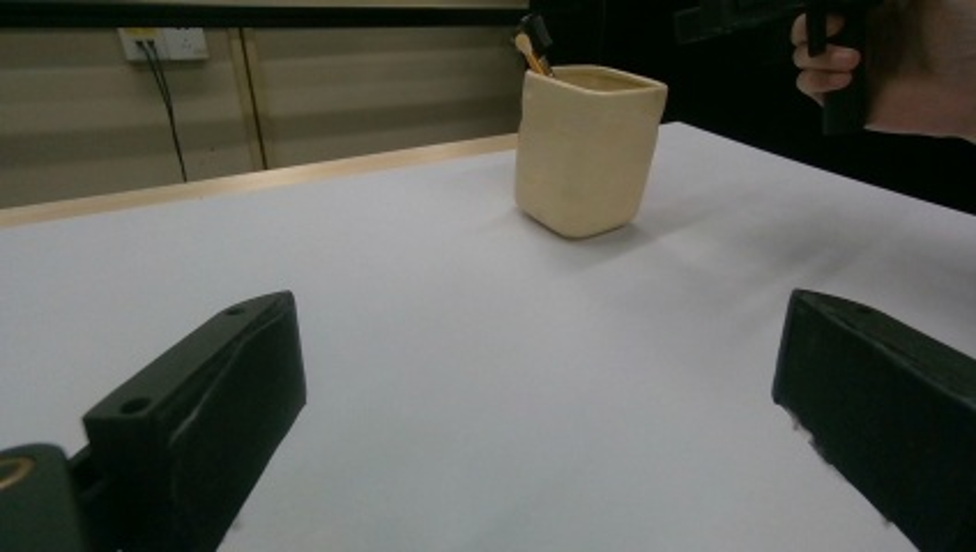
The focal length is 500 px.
Input: The cream square cup width?
Output: 3.9in
Input: Tell which is farther away: the cream square cup or the wall socket plate.
Output: The wall socket plate
